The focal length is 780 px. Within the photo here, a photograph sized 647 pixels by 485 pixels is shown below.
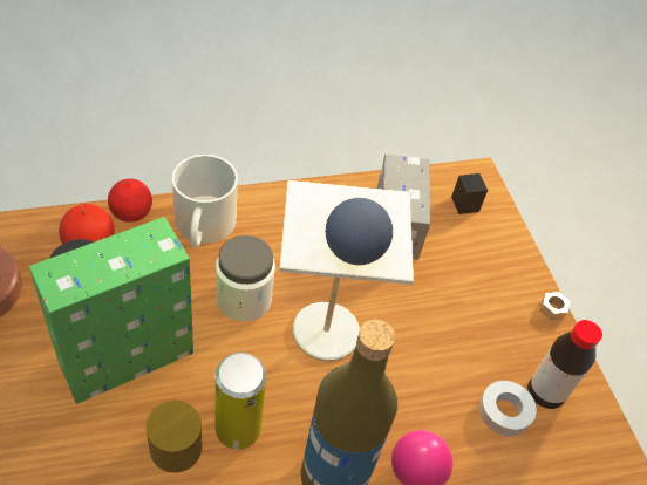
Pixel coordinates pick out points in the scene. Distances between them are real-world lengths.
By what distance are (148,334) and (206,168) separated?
290 millimetres

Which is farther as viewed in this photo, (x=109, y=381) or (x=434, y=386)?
(x=434, y=386)

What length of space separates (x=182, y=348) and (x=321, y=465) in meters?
0.242

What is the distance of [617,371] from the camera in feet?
6.536

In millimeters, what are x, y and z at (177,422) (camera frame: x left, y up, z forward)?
(159, -196, 845)

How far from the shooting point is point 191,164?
1062 mm

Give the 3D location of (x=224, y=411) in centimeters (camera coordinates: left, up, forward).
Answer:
(10.5, -17.9, 82.7)

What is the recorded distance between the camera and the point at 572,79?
2.699m

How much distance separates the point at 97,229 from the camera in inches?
39.16

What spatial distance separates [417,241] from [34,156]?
153.6 cm

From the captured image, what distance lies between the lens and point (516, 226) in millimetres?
1153

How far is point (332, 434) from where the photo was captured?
2.410 feet

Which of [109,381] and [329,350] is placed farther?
[329,350]

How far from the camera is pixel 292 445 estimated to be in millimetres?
906

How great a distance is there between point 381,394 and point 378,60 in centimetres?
209.8

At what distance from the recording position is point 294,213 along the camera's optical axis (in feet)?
2.773

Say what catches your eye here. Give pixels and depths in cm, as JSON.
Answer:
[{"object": "bottle", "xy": [565, 364], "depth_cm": 90.1}, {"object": "mug", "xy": [204, 185], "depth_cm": 110.4}, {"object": "jar", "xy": [244, 278], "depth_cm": 92.6}, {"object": "nut", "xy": [550, 309], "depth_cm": 104.6}]
